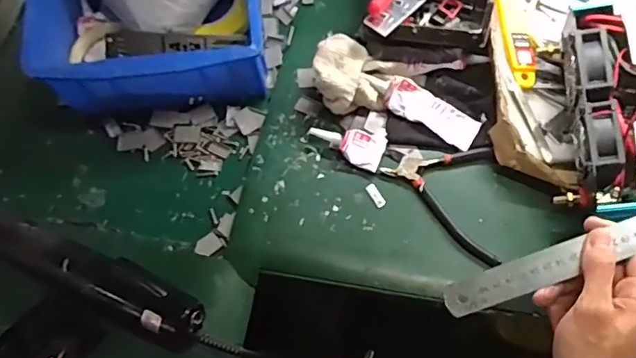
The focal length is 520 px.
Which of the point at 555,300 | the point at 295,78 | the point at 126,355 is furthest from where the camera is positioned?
the point at 295,78

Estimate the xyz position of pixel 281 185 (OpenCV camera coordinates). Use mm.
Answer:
(-33, 7, 511)

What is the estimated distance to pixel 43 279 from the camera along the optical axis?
45.8cm

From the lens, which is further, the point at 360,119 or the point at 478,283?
the point at 360,119

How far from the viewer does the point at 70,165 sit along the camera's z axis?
54.1 centimetres

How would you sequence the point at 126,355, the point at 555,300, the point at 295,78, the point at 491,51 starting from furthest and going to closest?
the point at 295,78 → the point at 491,51 → the point at 126,355 → the point at 555,300

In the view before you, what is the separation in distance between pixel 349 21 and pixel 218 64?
0.589 ft

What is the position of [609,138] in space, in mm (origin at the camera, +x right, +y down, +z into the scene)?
(240, -34, 405)

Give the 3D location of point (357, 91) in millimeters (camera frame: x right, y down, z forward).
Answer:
(40, -83, 509)

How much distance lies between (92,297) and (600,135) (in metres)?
0.441

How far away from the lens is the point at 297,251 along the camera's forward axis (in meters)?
0.484

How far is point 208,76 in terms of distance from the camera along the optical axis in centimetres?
51.2

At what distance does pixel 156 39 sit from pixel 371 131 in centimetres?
22.7

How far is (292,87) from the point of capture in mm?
559

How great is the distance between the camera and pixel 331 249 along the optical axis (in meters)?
0.483

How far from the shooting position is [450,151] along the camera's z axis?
1.660 feet

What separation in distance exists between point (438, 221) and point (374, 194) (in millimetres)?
67

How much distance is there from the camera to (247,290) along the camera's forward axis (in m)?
0.480

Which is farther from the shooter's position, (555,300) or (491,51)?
(491,51)

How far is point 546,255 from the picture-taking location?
0.373m

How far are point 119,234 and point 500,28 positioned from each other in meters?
0.414

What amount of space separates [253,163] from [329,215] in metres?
0.091

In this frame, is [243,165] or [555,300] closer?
[555,300]
